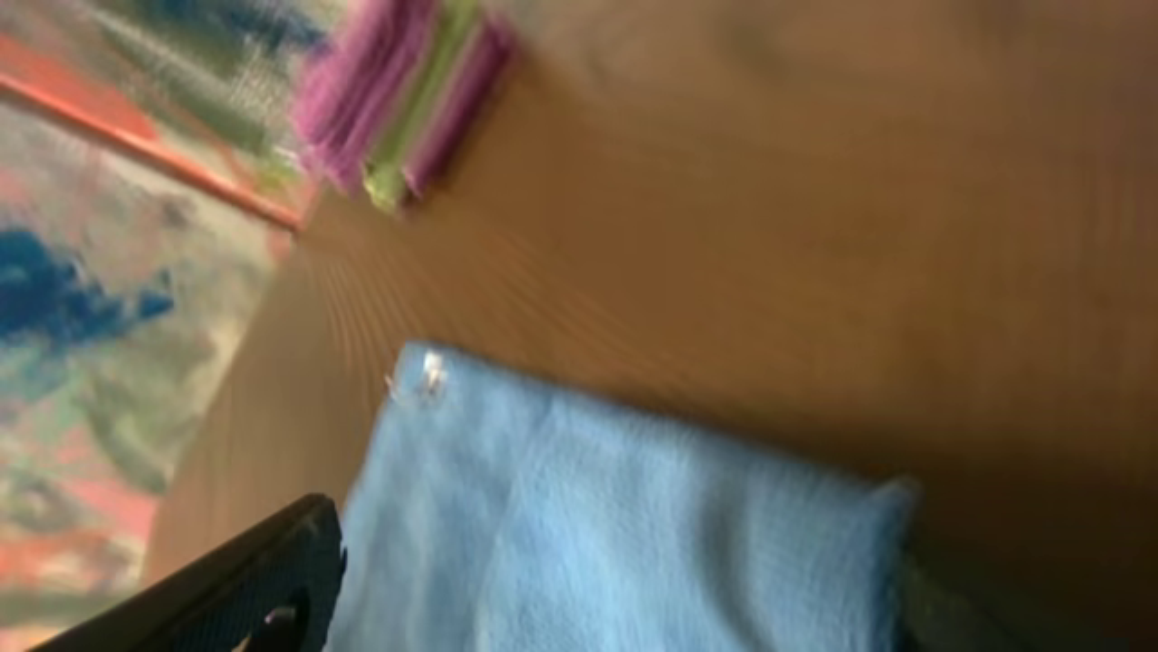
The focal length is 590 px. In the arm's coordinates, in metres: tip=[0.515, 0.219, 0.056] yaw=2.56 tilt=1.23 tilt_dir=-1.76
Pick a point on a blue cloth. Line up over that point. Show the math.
Blue cloth: at (565, 526)
Going straight down, the gripper lands at: (764, 590)
Gap right in the picture ≈ -0.067 m
Gap up in the picture ≈ 0.030 m
Picture right, in the arm's axes = (cos(yaw), sin(yaw)) = (cos(2.56), sin(2.56)) = (-0.836, 0.549)
Picture up, in the arm's axes = (-sin(yaw), cos(yaw)) = (-0.549, -0.836)
Move = gap right × picture right + gap up × picture up = -0.067 × (-0.836, 0.549) + 0.030 × (-0.549, -0.836) = (0.040, -0.062) m
New position = tip + move = (0.515, 0.219) + (0.040, -0.062) = (0.555, 0.157) m
Length of the move = √(0.040² + (-0.062)²) = 0.074 m
Lined up before the move (within 0.02 m)? 0.074 ≥ 0.02, so no
